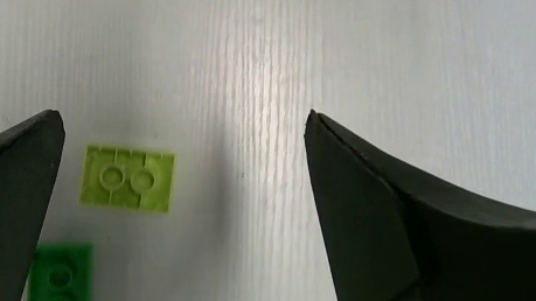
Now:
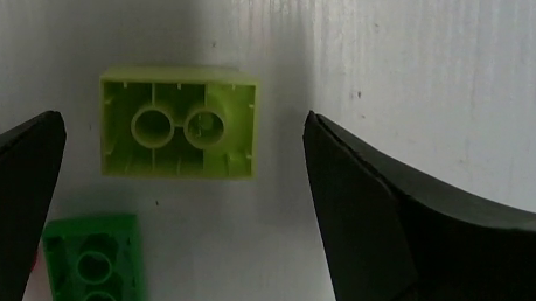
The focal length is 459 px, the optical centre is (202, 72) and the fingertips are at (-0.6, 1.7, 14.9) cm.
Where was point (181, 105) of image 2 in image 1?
[131, 166]
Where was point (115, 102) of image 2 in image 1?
[92, 159]
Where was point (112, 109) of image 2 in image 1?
[90, 163]
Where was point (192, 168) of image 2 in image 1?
[132, 205]
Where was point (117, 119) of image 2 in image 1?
[91, 170]
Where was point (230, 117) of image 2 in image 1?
[159, 176]
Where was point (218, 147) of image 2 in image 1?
[150, 193]
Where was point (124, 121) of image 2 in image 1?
[95, 173]
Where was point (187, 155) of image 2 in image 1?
[130, 198]
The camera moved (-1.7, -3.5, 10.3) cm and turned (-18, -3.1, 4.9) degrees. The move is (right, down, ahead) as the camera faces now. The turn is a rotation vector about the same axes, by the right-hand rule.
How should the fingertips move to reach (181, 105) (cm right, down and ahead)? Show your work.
Same point in image 1: (131, 166)
Lens distortion: small
With the camera's turn undone = (131, 166) rotated by (18, 3.1, -4.9) degrees = (159, 25)
Shift in y = 25 - 105 = -80 px
Pixels from centre = 25 - 72 = -47 px
Depth = (focal length * move down - pixels from centre * move ahead) / shift = (459 * (-3.5) - (-47) * 10.3) / (-80) = (-1606.5 - (-484.1)) / (-80) = -1122.4 / (-80) = 14.0 cm
Right of the camera = (x - centre x) * depth / focal length = (181 - 202) * 14.0 / 459 = -0.6 cm
Down from the camera = (y - centre y) * depth / focal length = (105 - 72) * 14.0 / 459 = 1.0 cm
Offset = (right, down, depth) - fingertips = (-0.6, 1.0, 14.0) - (-0.6, 1.7, 14.9) = (0.0, -0.7, -0.9) cm
Between the fingers? maybe
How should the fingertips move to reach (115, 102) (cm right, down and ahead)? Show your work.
Same point in image 1: (92, 159)
Lens distortion: small
With the camera's turn undone = (92, 159) rotated by (18, 3.1, -4.9) degrees = (121, 21)
Shift in y = 21 - 102 = -81 px
Pixels from centre = 21 - 72 = -51 px
Depth = (focal length * move down - pixels from centre * move ahead) / shift = (459 * (-3.5) - (-51) * 10.3) / (-81) = (-1606.5 - (-525.3)) / (-81) = -1081.2 / (-81) = 13.3 cm
Right of the camera = (x - centre x) * depth / focal length = (115 - 202) * 13.3 / 459 = -2.5 cm
Down from the camera = (y - centre y) * depth / focal length = (102 - 72) * 13.3 / 459 = 0.9 cm
Offset = (right, down, depth) - fingertips = (-2.5, 0.9, 13.3) - (-0.6, 1.7, 14.9) = (-1.9, -0.8, -1.6) cm
Between the fingers? maybe
